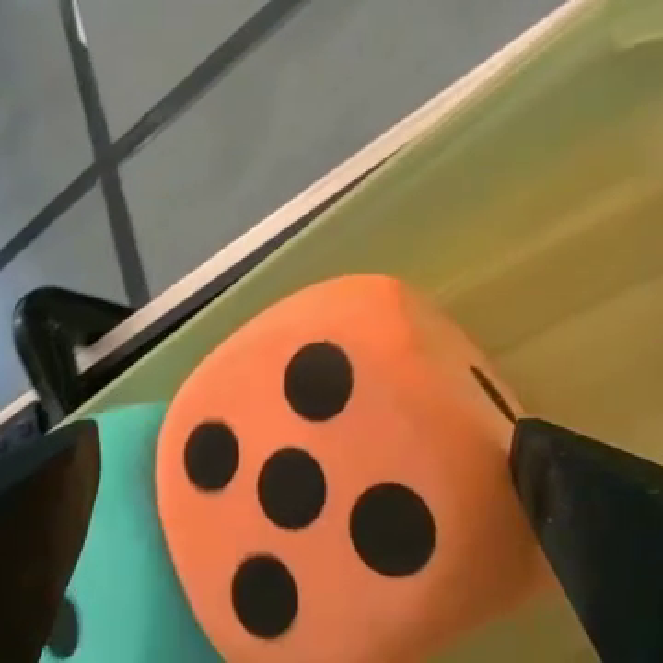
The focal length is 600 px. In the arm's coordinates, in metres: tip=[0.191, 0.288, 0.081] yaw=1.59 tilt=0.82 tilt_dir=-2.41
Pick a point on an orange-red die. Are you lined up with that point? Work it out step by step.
Orange-red die: at (350, 536)
Where the gripper would land if it went straight down: (340, 443)
Gap right in the picture ≈ 0.001 m
Gap up in the picture ≈ -0.017 m
Picture right, in the arm's axes = (cos(yaw), sin(yaw)) = (cos(1.59), sin(1.59)) = (-0.019, 1.000)
Picture up, in the arm's axes = (-sin(yaw), cos(yaw)) = (-1.000, -0.019)
Move = gap right × picture right + gap up × picture up = 0.001 × (-0.019, 1.000) + (-0.017) × (-1.000, -0.019) = (0.017, 0.001) m
New position = tip + move = (0.191, 0.288) + (0.017, 0.001) = (0.208, 0.289) m
Distance to move = √(0.017² + 0.001²) = 0.017 m
Lined up (within 0.02 m)? 0.017 < 0.02, so yes
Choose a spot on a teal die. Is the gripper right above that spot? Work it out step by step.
Teal die: at (126, 616)
Where the gripper would land if it went straight down: (340, 443)
Gap right in the picture ≈ -0.060 m
Gap up in the picture ≈ -0.039 m
Picture right, in the arm's axes = (cos(yaw), sin(yaw)) = (cos(1.59), sin(1.59)) = (-0.019, 1.000)
Picture up, in the arm's axes = (-sin(yaw), cos(yaw)) = (-1.000, -0.019)
Move = gap right × picture right + gap up × picture up = -0.060 × (-0.019, 1.000) + (-0.039) × (-1.000, -0.019) = (0.040, -0.059) m
New position = tip + move = (0.191, 0.288) + (0.040, -0.059) = (0.231, 0.229) m
Distance to move = √(0.040² + (-0.059)²) = 0.071 m
Lined up (within 0.02 m)? 0.071 ≥ 0.02, so no
